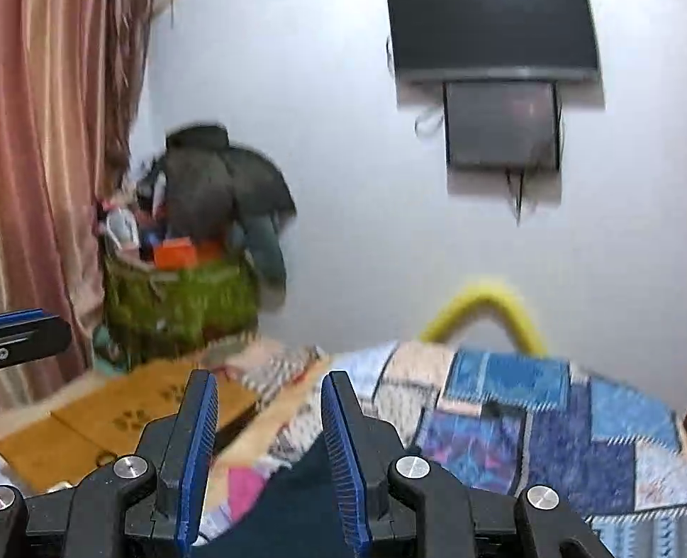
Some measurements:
How far is the spot at pixel (393, 272) from where the picture was taken in m?
Roughly 1.71m.
Can you tell me which is farther away, the spot at pixel (513, 345) or the spot at pixel (45, 442)?
That would be the spot at pixel (513, 345).
I'd like the distance from the camera to the spot at pixel (7, 254). [m]
Depth: 1.32m.
Tell me the distance between the spot at pixel (393, 272) and the spot at pixel (45, 442). [m]
Around 1.34m.
So how far away from us is the spot at pixel (371, 534) in this picture in m?
About 0.07m.
Is it the spot at pixel (522, 1) or the spot at pixel (95, 23) that's closer to the camera?
I'd say the spot at pixel (522, 1).
